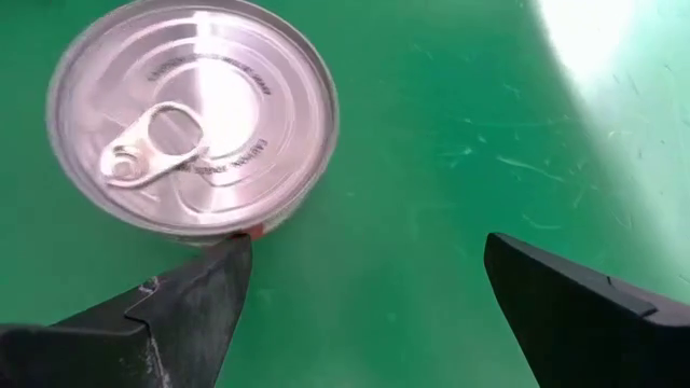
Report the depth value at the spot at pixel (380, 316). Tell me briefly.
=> Around 14.2 cm.
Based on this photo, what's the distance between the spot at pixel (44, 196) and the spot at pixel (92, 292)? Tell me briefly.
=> About 4.0 cm apart.
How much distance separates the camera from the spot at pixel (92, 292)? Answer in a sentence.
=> The spot at pixel (92, 292) sits about 12.3 cm away.
